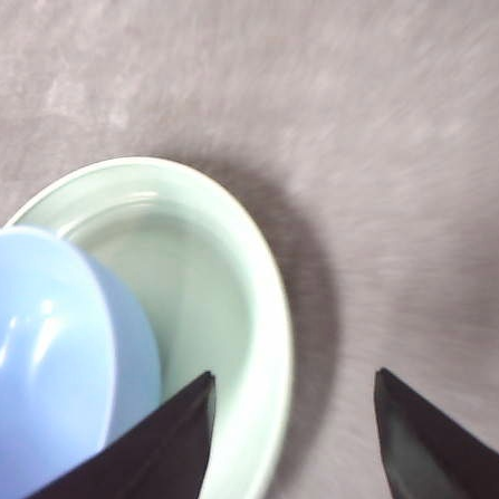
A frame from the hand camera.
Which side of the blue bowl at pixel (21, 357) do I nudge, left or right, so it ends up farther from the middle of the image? right
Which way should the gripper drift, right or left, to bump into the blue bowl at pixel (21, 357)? left
